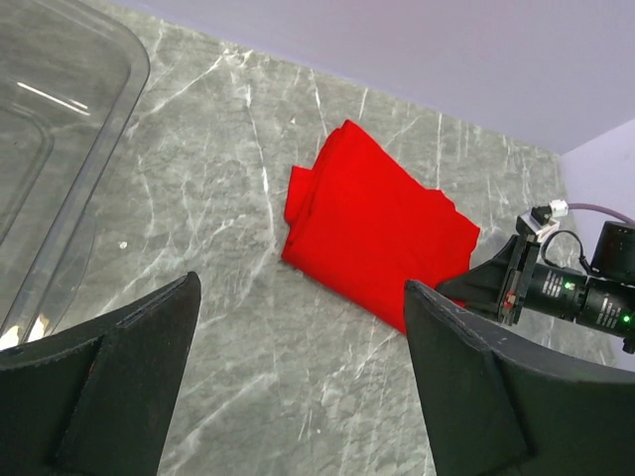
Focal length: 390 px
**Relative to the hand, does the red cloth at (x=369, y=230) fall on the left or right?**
Right

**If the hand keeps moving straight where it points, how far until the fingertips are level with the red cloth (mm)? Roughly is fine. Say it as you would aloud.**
Two hundred thirty-three millimetres

